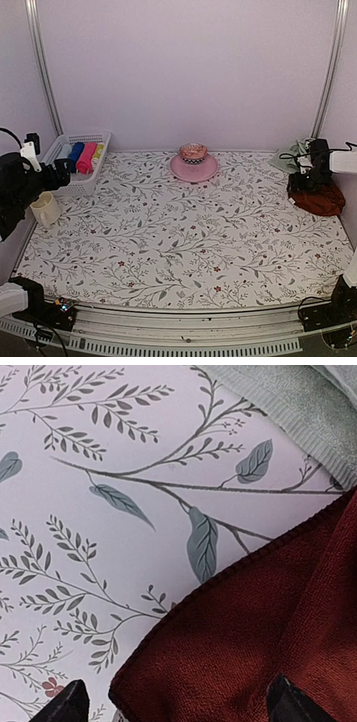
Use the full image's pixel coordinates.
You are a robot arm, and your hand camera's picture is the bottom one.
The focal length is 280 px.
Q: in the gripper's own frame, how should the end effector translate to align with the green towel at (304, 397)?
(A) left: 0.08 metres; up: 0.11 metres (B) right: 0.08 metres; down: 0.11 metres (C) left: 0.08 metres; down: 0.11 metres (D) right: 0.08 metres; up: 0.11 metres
(D)
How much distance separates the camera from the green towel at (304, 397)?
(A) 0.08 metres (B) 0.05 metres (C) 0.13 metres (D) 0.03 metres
(C)
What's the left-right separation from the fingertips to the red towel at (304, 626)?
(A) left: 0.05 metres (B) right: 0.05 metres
(B)
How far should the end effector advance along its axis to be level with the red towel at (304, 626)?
0.02 metres
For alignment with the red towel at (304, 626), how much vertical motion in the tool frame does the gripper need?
Up: 0.01 metres
